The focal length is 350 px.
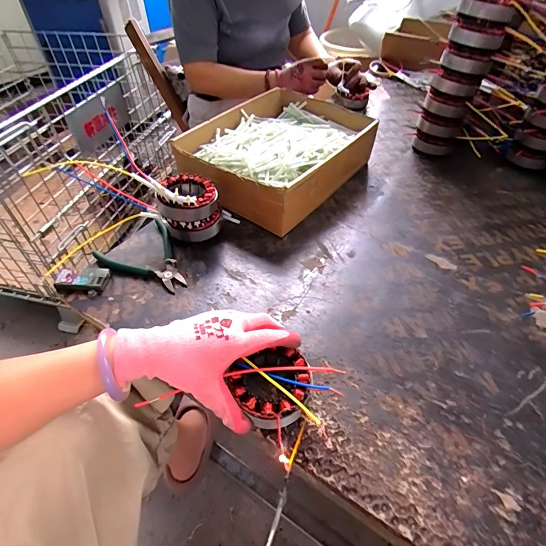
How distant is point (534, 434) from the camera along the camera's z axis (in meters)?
0.363

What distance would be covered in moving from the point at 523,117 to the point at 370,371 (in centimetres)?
63.5

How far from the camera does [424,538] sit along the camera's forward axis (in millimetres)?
302

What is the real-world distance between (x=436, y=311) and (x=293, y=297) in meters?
0.190

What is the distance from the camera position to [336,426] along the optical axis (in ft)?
1.207

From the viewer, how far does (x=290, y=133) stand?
613mm

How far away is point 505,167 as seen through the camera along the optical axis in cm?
71.5

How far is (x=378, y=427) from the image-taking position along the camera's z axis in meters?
0.368

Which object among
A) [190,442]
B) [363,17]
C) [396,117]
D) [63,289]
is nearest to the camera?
[63,289]

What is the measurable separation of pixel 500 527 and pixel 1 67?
6.625 feet

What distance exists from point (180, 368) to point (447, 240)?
458mm

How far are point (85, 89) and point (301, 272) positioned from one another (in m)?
1.163

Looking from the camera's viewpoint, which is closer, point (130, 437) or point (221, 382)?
point (221, 382)

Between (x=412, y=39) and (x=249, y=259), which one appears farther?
(x=412, y=39)

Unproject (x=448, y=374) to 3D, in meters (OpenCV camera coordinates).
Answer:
(0.202, 0.117, 0.410)

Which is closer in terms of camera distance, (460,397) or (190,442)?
(460,397)

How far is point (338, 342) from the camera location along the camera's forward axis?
435mm

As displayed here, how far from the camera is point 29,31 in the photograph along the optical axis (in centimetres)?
136.0

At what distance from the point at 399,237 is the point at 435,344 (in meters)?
0.199

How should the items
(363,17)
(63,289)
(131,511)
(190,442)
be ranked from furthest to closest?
(363,17) > (190,442) > (63,289) > (131,511)

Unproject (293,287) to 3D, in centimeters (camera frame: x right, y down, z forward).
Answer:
(2.9, 2.1, 49.5)

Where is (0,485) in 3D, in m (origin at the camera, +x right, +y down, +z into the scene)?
(-0.236, 0.184, 0.307)

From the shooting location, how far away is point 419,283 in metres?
0.505
